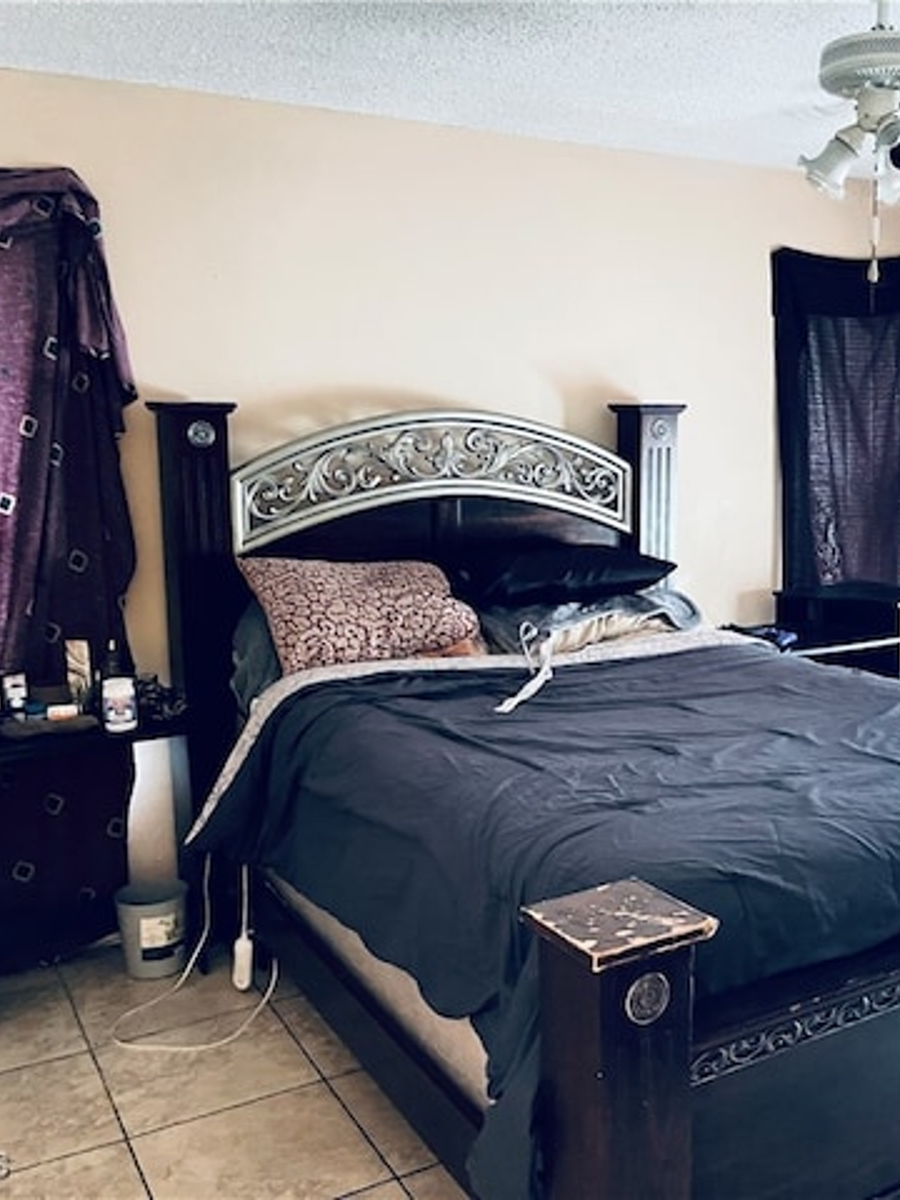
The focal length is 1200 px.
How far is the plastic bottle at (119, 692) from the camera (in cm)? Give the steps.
Opposite edges: (114, 639), (119, 734)
Physical size ≈ 25.1 cm
Size in the image = √((119 - 114)² + (734 - 639)²) = 95 px
Depth = focal length × physical size / size in the image = 1200 × 25.1 / 95 = 317.1 cm
